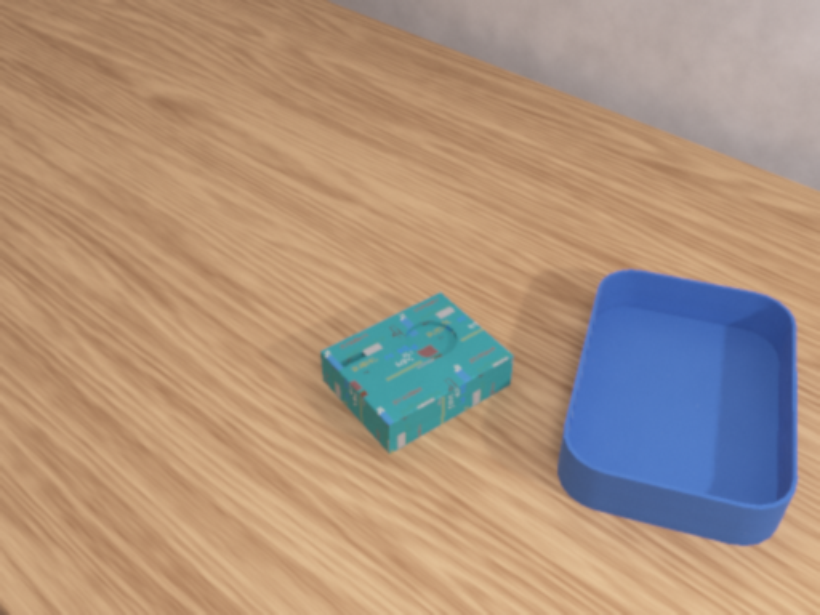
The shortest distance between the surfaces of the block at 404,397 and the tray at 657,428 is 5.0 cm.
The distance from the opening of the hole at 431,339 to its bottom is 0.5 cm.
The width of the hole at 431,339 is 4.1 cm.
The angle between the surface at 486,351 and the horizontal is 0°.
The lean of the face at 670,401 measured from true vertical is 90°.
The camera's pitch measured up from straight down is 48°.
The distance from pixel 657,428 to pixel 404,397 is 19.5 cm.
